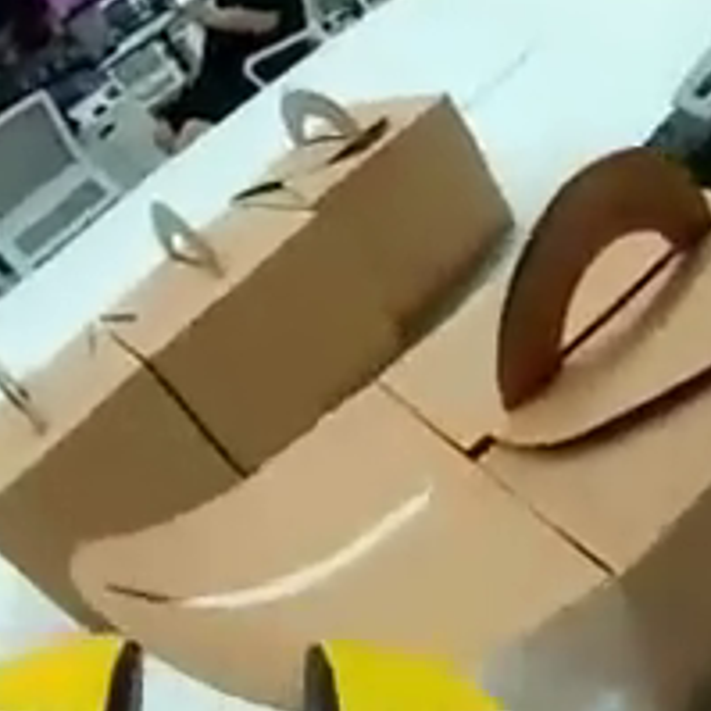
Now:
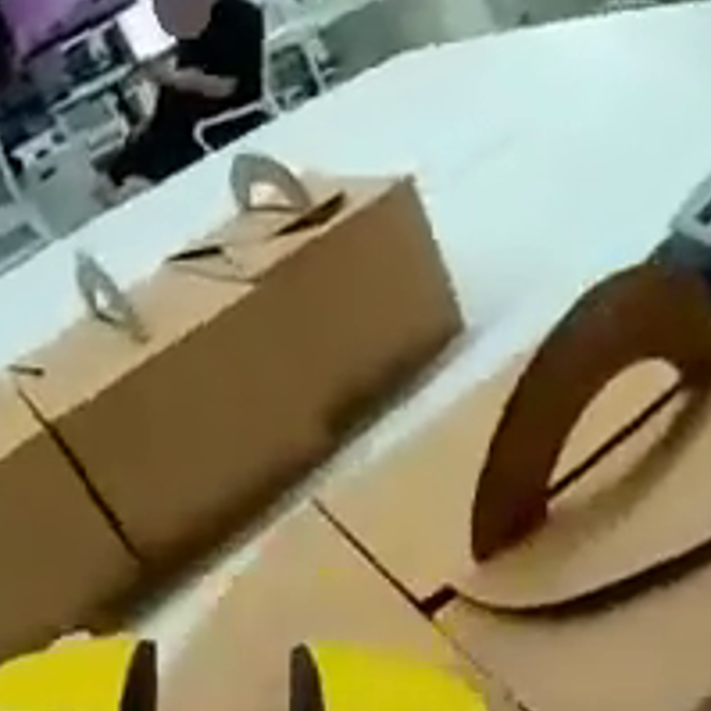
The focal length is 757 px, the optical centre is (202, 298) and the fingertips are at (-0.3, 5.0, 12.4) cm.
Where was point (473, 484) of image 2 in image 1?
[494, 348]
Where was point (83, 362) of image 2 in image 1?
[170, 302]
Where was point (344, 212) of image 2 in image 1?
[388, 134]
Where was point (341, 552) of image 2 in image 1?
[399, 418]
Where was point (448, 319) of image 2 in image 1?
[499, 218]
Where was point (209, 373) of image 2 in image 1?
[283, 296]
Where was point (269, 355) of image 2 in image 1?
[336, 272]
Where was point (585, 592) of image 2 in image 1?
[597, 424]
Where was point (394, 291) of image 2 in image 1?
[445, 199]
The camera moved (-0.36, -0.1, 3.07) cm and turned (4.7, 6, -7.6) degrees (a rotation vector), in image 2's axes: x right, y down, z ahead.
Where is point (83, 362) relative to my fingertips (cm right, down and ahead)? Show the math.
Match in image 1: (170, 302)
Lens distortion: small
Corrected for the turn = (170, 302) rotated by (-4.7, -6, 7.6) degrees = (85, 355)
Disparity in y = 355 - 362 = -7 px, too small to triangulate
Depth by eye: about 30.2 cm
Right of the camera = (x - centre x) * depth / focal length = (83 - 202) * 30.2 / 757 = -4.7 cm
Down from the camera = (y - centre y) * depth / focal length = (362 - 298) * 30.2 / 757 = 2.6 cm
From the fingertips = (right, down, depth) - fingertips = (-4.7, 2.6, 30.2) - (-0.3, 5.0, 12.4) = (-4.4, -2.4, 17.8) cm
Is that point where the fingertips would close? no
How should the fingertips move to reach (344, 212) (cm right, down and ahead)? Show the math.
Match in image 1: (388, 134)
Lens distortion: too large to triangulate
Depth by eye: about 32.4 cm
Right of the camera = (x - centre x) * depth / focal length = (344 - 202) * 32.4 / 757 = 6.1 cm
Down from the camera = (y - centre y) * depth / focal length = (212 - 298) * 32.4 / 757 = -3.7 cm
From the fingertips = (right, down, depth) - fingertips = (6.1, -3.7, 32.4) - (-0.3, 5.0, 12.4) = (6.4, -8.7, 20.0) cm
Is that point where the fingertips would close? no
